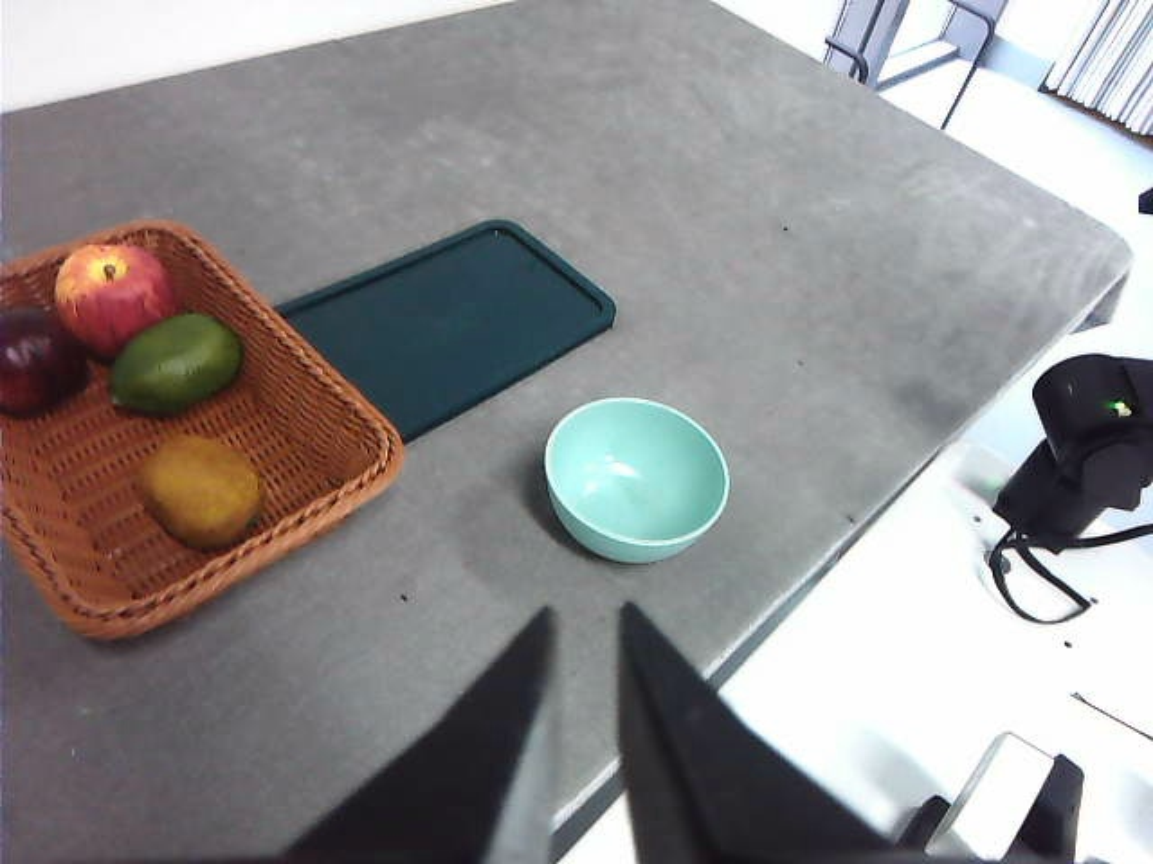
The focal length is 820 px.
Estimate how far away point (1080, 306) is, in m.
0.832
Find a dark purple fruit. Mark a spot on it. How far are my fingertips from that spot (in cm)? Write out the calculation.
Where the fingertips would meet: pixel (596, 629), depth ≈ 12.3 cm
Dark purple fruit: pixel (31, 355), depth ≈ 49.5 cm
Forward = object depth − fingertip depth = 49.5 − 12.3 = 37.2 cm
Right of the fingertips ≈ -33.8 cm
Down from the fingertips ≈ -7.7 cm
Distance = √(forward² + right² + down²) = √(37.2² + (-33.8)² + (-7.7)²) = 50.8 cm
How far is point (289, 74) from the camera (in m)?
0.874
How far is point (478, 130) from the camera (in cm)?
86.5
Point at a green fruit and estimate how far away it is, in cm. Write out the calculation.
Pixel: (177, 362)
Opposite edges: (153, 327), (194, 403)
Span in the image = √((194 − 153)² + (403 − 327)²) = 86 px
Actual span ≈ 5.4 cm
Distance from the camera = focal length × actual span ÷ span in the image = 820 × 5.4 ÷ 86 = 51.5 cm
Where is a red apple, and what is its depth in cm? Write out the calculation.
Pixel: (114, 296)
Opposite edges: (64, 325), (157, 258)
Span in the image = √((157 − 64)² + (325 − 258)²) = 115 px
Actual span ≈ 7.1 cm
Distance from the camera = focal length × actual span ÷ span in the image = 820 × 7.1 ÷ 115 = 50.6 cm
